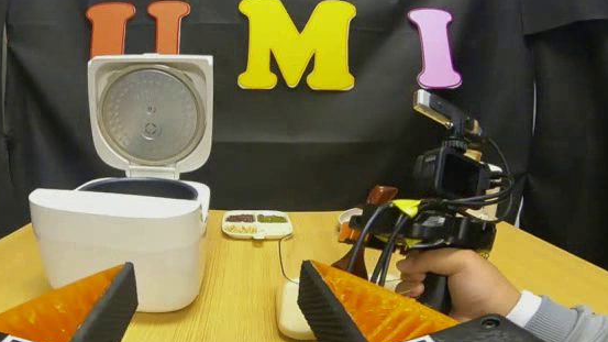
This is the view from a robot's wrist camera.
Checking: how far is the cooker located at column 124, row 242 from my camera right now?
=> 13.4 inches
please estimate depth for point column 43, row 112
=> 31.5 inches
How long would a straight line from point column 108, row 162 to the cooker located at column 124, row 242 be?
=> 11.7 inches
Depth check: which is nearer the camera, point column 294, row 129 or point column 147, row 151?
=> point column 147, row 151
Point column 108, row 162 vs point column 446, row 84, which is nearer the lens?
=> point column 108, row 162
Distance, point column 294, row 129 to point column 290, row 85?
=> 5.5 inches
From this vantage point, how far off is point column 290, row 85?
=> 37.5 inches
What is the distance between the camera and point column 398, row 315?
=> 4.4 inches
